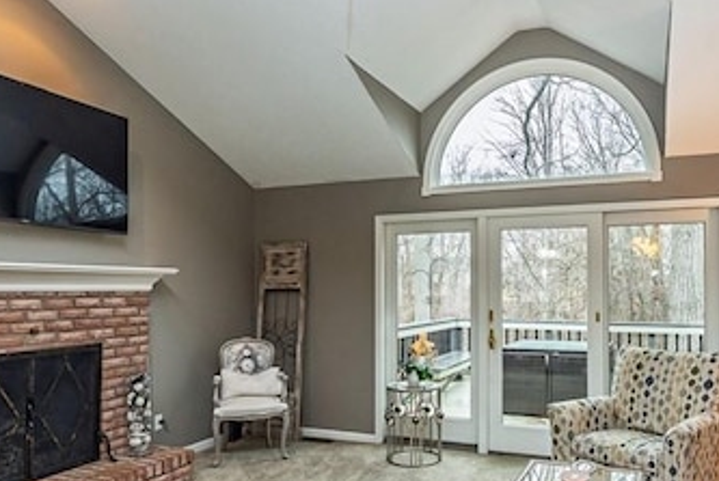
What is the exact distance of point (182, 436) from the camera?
4.90 meters

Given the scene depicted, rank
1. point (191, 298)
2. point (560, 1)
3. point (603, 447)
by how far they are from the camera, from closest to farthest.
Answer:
1. point (603, 447)
2. point (560, 1)
3. point (191, 298)

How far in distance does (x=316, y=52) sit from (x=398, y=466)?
9.61 ft

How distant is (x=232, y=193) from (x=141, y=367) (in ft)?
5.77

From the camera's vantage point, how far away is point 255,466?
4476 millimetres

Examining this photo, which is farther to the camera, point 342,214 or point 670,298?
point 342,214

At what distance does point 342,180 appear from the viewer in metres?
5.39

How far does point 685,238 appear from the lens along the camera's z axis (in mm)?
4152

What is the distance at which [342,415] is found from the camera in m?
5.24

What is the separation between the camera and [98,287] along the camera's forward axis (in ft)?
13.6

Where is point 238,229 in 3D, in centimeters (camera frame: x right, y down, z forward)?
(-104, -8, 561)

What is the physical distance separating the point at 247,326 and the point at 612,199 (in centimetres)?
331

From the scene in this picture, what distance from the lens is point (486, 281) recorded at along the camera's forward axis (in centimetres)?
477

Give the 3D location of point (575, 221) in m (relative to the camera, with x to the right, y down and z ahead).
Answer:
(1.62, -0.14, 4.48)

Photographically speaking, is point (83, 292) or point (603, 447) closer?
point (603, 447)

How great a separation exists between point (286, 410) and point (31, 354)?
1.75 m

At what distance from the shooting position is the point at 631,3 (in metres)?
3.48

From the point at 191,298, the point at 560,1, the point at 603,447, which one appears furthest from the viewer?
the point at 191,298

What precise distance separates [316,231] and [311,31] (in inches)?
76.7

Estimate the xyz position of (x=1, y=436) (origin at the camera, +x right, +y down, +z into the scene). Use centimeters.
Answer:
(-195, 109, 353)

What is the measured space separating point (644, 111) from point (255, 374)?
3505 mm

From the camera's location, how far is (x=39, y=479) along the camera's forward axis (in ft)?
12.0

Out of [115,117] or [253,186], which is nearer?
[115,117]
